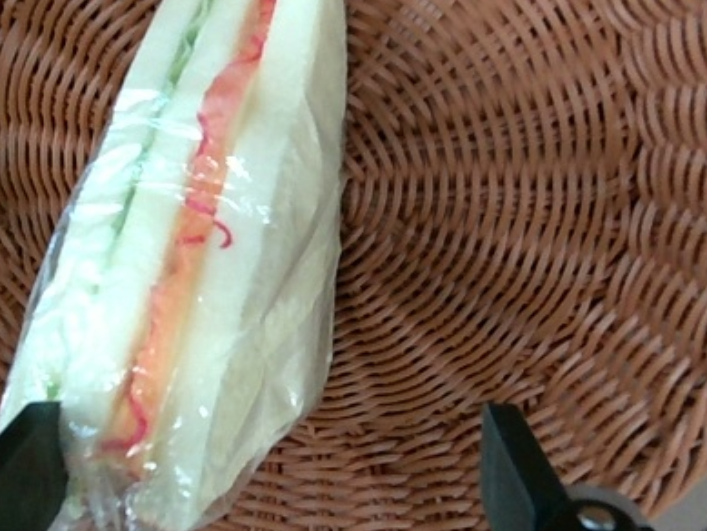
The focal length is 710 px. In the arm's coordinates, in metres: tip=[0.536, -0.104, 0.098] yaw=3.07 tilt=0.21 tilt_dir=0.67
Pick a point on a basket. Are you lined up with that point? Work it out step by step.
Basket: pixel (595, 164)
Spot straight below the gripper: (279, 413)
Gap right in the image ≈ 0.083 m
Gap up in the image ≈ 0.039 m
Image right, in the arm's axes = (cos(yaw), sin(yaw)) = (cos(3.07), sin(3.07)) = (-0.997, 0.072)
Image up, in the arm's axes = (-sin(yaw), cos(yaw)) = (-0.072, -0.997)
Move = gap right × image right + gap up × image up = 0.083 × (-0.997, 0.072) + 0.039 × (-0.072, -0.997) = (-0.086, -0.033) m
Goal = tip + move = (0.536, -0.104) + (-0.086, -0.033) = (0.450, -0.137) m
Distance to move = √((-0.086)² + (-0.033)²) = 0.092 m
Lined up (within 0.02 m)? 0.092 ≥ 0.02, so no
